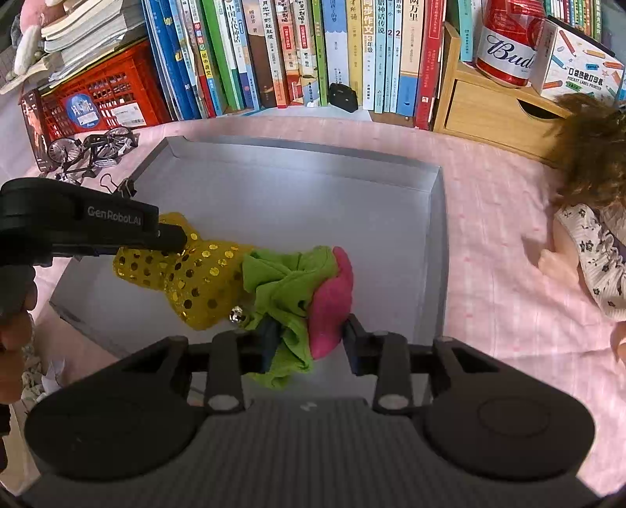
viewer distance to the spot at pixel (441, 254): 18.3 centimetres
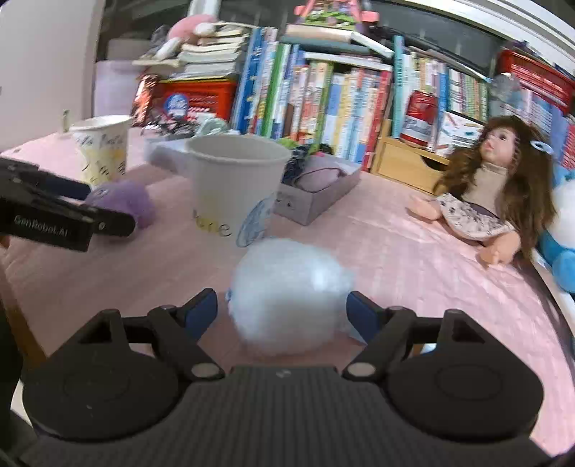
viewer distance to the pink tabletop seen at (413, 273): 23.8 centimetres
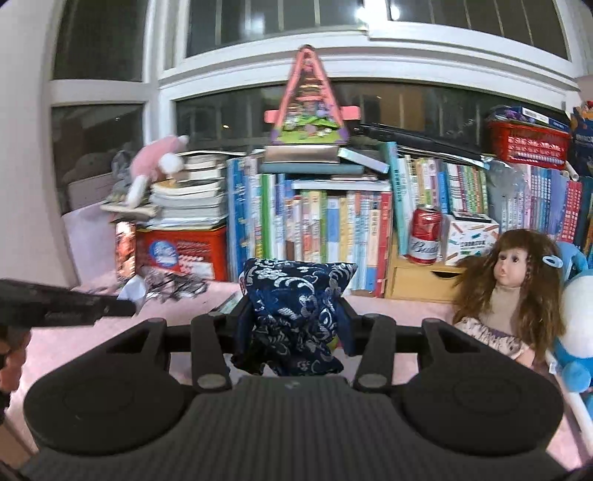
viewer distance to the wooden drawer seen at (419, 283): 53.1 centimetres
